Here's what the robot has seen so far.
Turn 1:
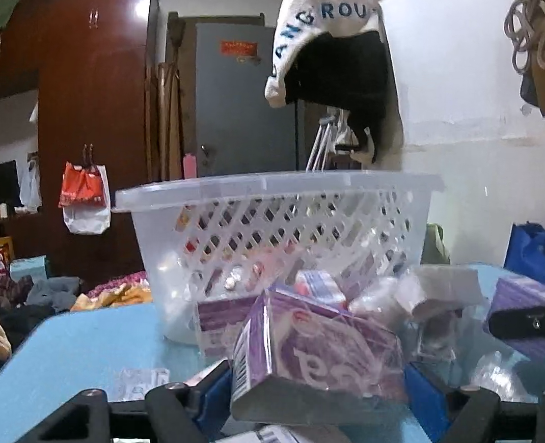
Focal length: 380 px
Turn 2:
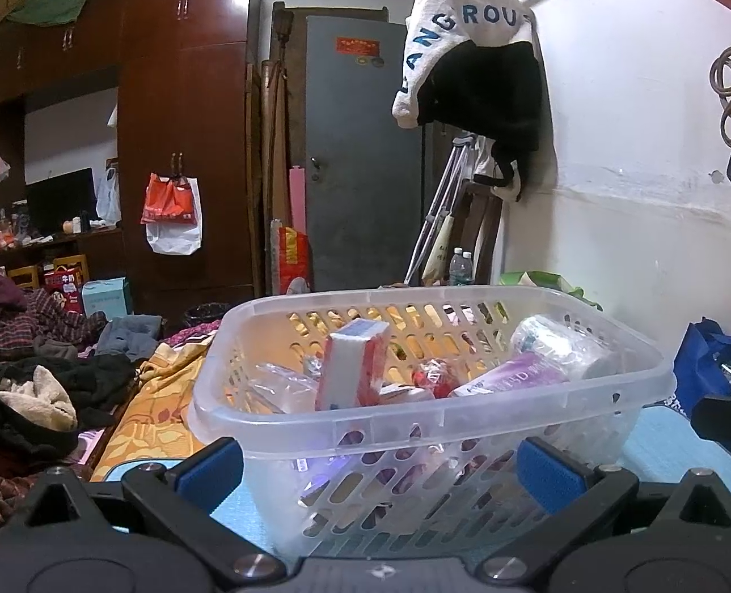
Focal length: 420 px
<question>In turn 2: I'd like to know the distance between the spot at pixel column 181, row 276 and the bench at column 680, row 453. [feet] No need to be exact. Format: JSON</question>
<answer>{"value_ft": 8}</answer>
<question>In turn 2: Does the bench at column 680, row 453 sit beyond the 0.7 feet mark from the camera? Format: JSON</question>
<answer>{"value": true}</answer>
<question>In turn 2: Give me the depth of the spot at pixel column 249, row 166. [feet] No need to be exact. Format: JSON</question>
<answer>{"value_ft": 7}</answer>
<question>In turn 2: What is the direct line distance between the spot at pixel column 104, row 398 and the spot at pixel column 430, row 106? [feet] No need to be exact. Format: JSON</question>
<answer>{"value_ft": 4}</answer>
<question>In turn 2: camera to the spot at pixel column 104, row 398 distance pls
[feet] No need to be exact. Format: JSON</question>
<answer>{"value_ft": 3}</answer>
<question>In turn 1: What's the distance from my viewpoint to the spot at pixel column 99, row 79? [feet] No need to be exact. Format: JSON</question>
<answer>{"value_ft": 7}</answer>
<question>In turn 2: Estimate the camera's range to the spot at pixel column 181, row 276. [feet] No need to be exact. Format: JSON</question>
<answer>{"value_ft": 8}</answer>
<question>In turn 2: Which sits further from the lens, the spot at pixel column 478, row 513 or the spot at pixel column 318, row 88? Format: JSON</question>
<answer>{"value": "spot at pixel column 318, row 88"}</answer>
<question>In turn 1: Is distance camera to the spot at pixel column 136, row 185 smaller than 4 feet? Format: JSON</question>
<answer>{"value": false}</answer>
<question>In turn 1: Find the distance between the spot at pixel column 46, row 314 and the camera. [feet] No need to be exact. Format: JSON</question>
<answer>{"value_ft": 4}</answer>
